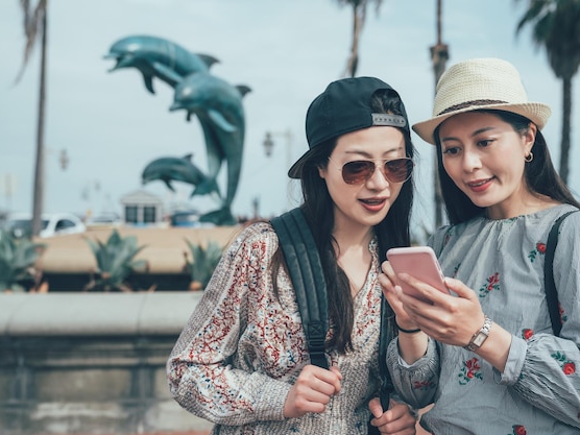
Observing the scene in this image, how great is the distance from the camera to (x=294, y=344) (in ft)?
6.36

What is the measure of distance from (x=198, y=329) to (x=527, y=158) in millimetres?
1106

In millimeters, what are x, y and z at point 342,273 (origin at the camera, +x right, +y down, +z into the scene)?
(160, 171, 1992)

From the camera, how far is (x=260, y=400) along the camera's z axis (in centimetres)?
190

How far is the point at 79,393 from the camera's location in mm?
4597

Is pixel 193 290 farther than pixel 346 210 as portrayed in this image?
Yes

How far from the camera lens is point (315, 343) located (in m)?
1.87

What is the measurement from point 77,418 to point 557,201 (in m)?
3.83

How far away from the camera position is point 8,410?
15.1ft

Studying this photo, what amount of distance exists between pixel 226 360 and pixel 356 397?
409mm

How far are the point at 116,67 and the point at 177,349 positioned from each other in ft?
37.6

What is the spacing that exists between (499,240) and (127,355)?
3.35 m

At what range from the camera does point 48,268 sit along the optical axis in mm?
6020

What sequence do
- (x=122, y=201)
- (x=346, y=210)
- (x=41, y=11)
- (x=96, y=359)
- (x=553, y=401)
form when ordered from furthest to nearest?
(x=122, y=201) > (x=41, y=11) > (x=96, y=359) > (x=346, y=210) > (x=553, y=401)

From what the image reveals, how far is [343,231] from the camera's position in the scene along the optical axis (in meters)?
2.10

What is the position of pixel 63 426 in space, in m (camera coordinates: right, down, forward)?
(-1.59, 1.46, 4.60)

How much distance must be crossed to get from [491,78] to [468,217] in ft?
1.39

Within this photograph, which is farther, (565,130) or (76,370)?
(565,130)

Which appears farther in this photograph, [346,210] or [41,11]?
[41,11]

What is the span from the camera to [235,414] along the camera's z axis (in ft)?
6.34

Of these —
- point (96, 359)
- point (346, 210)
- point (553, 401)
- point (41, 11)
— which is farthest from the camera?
point (41, 11)

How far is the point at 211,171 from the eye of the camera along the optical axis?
1366 centimetres

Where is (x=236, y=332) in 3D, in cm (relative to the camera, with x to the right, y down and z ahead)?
(-16, 35, 200)
